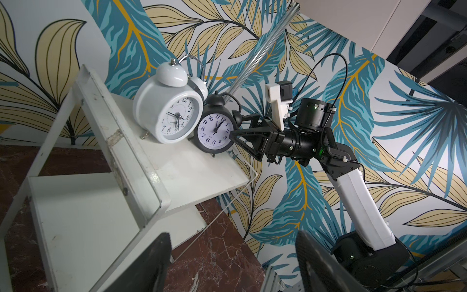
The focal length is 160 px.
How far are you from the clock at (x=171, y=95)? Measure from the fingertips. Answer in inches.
6.4 in
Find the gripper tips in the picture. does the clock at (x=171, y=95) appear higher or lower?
higher
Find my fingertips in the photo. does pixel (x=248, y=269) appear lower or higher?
lower
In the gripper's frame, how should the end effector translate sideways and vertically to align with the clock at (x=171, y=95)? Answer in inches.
left 2.9 in; up 2.0 in
